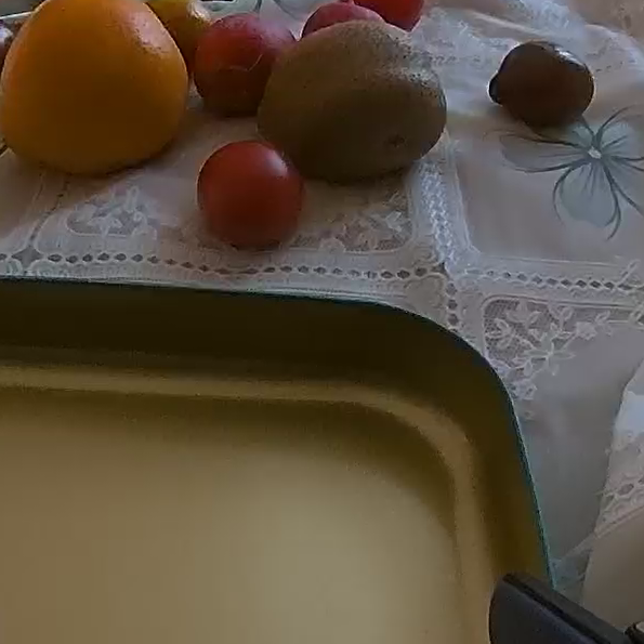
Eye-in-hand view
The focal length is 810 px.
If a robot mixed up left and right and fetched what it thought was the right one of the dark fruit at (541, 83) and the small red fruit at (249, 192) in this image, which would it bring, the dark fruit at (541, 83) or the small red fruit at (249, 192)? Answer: The small red fruit
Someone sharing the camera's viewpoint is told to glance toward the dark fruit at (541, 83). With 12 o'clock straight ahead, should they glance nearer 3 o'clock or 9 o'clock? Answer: 3 o'clock
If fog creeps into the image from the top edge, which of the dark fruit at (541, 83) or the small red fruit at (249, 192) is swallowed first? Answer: The dark fruit
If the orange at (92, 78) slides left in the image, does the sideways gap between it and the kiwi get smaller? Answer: No
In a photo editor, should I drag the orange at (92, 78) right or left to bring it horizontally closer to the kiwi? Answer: Right
